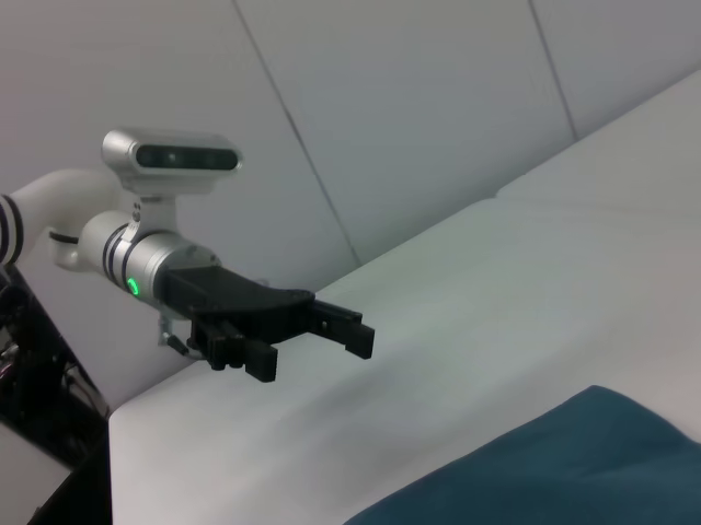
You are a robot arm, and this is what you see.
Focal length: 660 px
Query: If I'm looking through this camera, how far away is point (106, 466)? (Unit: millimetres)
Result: 792mm
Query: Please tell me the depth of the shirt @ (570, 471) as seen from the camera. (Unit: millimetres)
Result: 366mm
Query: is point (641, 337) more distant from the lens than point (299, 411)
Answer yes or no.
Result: No
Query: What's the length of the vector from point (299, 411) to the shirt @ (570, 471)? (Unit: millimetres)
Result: 311mm
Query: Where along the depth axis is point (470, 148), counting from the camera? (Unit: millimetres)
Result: 1012mm
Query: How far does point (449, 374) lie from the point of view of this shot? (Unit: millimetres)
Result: 569mm
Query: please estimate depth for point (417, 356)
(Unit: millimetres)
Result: 623mm
